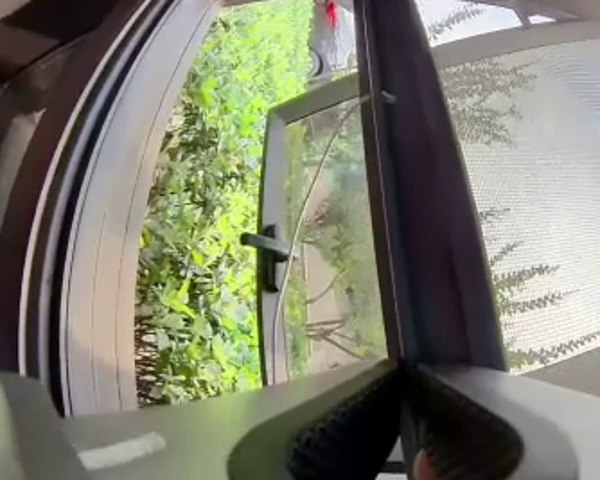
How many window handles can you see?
I can see one window handle.

Which one is deeper in the image, the spot at pixel (238,306) or the spot at pixel (491,22)? Answer in a sentence.
From the camera's viewpoint, the farther of the spot at pixel (491,22) and the spot at pixel (238,306) is the spot at pixel (238,306).

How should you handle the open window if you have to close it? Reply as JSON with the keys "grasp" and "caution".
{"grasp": "hold the dark handle on the frame", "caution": "move it slowly and keep the thin cord from getting pinched"}

For this image, determine the depth of the spot at pixel (523,29). (Unit: mm) Answer in a sentence.
The spot at pixel (523,29) is at a depth of 293 millimetres.

Range to the point at (406,126) in mm? Answer in a sentence.
The distance from the camera to the point at (406,126) comes out to 118 millimetres.

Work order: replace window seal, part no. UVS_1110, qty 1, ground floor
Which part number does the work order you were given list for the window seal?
UVS_1110

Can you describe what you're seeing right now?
I see an open window with a dark handle and a thin pale cord in front of it, bright green leafy plants outside, and my two dark gripper fingers at the bottom.

